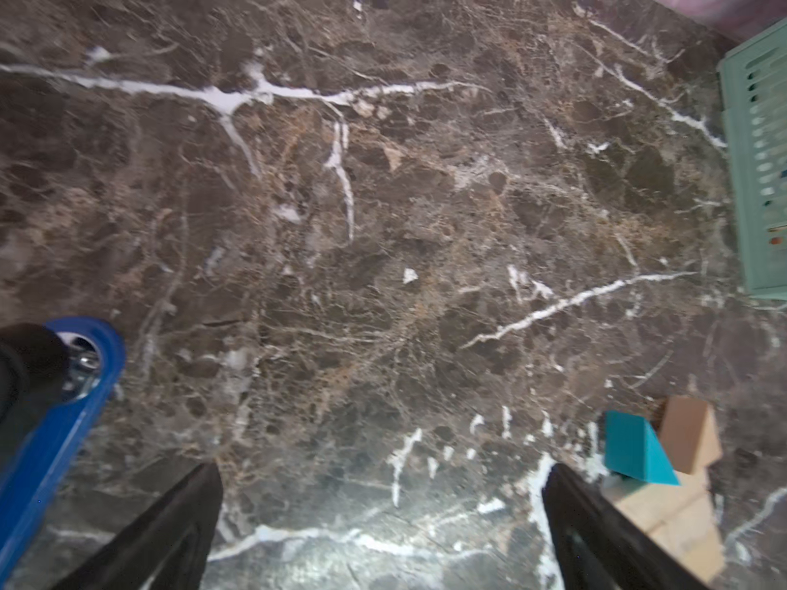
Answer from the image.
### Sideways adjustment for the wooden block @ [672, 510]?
Approximately 23.1 centimeters right.

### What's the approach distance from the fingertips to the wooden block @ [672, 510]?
Approximately 9.9 centimeters.

